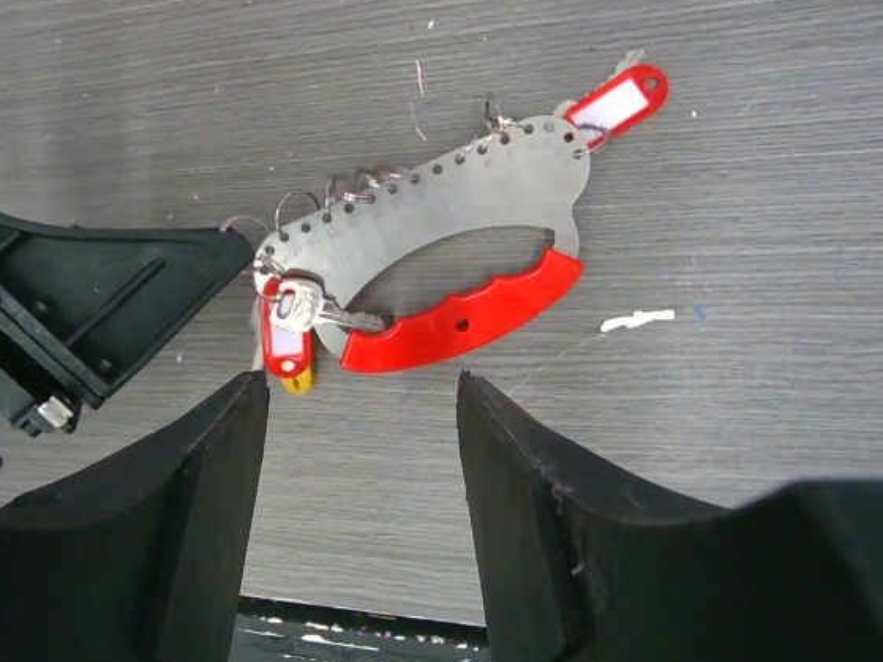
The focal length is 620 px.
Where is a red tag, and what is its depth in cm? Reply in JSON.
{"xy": [635, 94], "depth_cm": 26.2}
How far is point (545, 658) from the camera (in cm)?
7.7
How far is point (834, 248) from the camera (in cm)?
25.5
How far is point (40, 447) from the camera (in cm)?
35.8
